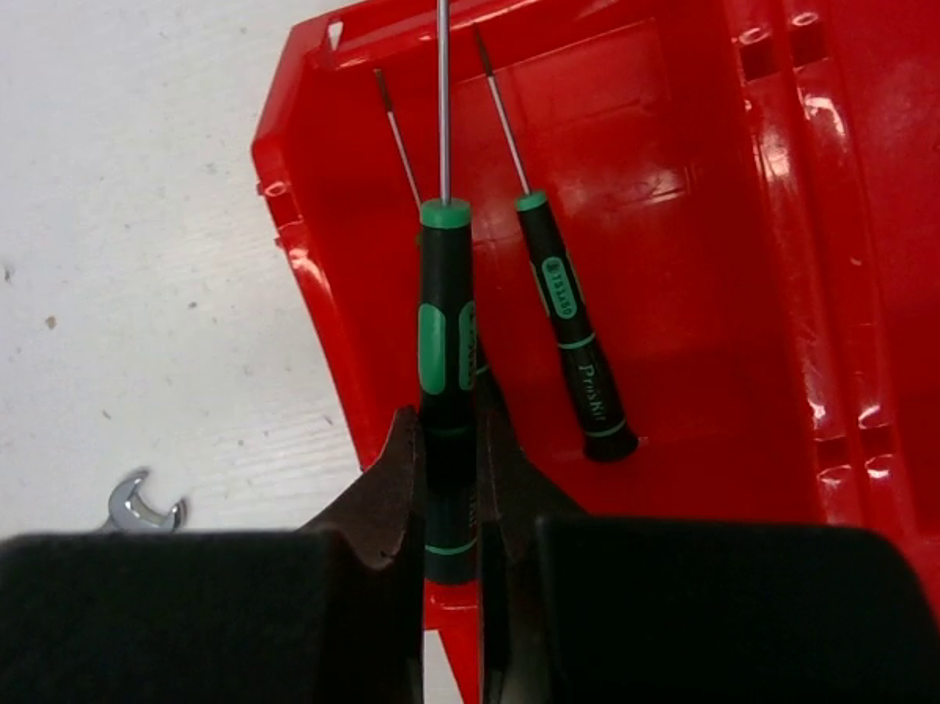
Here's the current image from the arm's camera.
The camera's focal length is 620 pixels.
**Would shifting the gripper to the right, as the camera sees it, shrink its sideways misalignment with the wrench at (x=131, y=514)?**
no

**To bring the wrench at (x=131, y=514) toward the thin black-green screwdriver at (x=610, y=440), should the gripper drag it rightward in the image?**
yes

